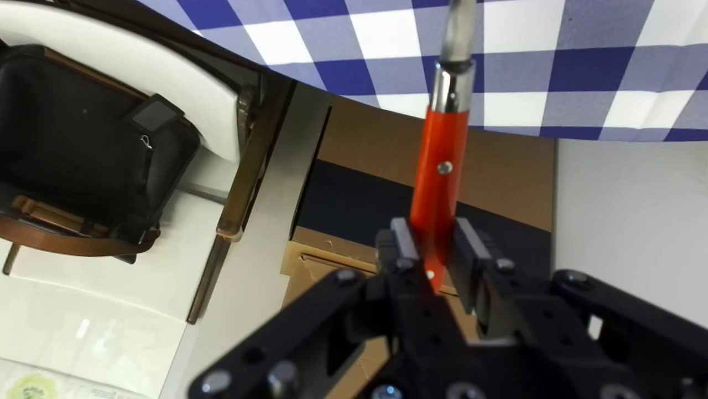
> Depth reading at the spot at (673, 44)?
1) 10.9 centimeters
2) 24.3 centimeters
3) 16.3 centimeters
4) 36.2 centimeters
2)
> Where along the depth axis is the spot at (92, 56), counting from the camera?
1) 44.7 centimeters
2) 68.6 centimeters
2)
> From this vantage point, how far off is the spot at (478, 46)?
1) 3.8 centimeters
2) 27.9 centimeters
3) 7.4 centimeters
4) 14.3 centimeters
2)
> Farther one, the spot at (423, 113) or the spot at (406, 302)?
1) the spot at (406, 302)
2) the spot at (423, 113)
2)
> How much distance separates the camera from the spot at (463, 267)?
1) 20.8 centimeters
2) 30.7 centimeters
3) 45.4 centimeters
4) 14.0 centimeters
4)
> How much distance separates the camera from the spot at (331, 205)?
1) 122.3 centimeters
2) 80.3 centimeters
2)
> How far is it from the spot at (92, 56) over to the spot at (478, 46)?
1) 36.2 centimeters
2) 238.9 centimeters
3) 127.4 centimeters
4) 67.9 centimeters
4)
